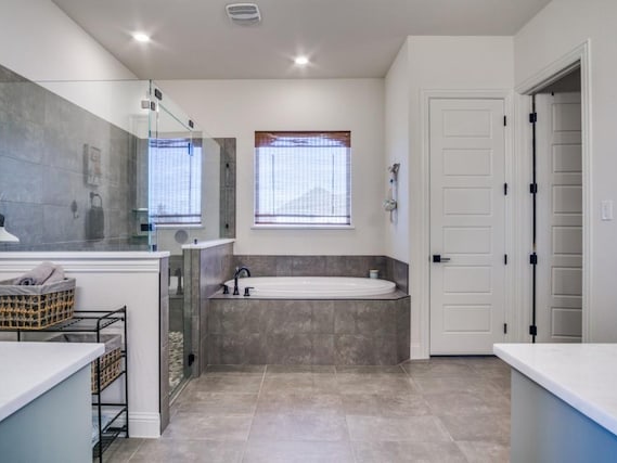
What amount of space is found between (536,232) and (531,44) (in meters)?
1.47

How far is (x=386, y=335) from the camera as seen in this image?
3.31m

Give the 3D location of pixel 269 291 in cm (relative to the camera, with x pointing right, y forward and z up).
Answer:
(-33, 349, -51)

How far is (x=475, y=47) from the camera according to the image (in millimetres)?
3524

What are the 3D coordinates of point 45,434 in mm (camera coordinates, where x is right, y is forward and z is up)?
(-569, 871, -438)

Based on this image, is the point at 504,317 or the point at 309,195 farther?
the point at 309,195

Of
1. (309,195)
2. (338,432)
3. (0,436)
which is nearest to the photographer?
(0,436)

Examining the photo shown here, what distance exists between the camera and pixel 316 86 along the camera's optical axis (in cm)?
444

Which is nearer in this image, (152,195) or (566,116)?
(152,195)

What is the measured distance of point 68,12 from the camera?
294 centimetres

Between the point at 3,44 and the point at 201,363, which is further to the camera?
the point at 201,363

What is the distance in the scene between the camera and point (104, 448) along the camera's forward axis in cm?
200

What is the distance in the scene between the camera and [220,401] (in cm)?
258

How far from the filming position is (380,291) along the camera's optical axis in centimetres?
356

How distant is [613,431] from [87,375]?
1.13 metres

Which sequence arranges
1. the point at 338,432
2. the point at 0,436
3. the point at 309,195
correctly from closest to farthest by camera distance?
the point at 0,436 < the point at 338,432 < the point at 309,195

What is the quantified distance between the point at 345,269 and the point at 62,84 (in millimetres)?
3032

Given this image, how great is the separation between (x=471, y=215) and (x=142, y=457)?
2.93m

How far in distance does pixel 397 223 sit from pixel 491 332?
4.01 ft

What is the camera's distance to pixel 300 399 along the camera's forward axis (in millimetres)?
2621

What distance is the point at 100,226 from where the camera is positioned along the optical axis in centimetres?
293

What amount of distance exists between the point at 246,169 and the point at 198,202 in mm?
1112

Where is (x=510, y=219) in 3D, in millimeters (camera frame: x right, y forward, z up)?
(1668, 3484, 99)
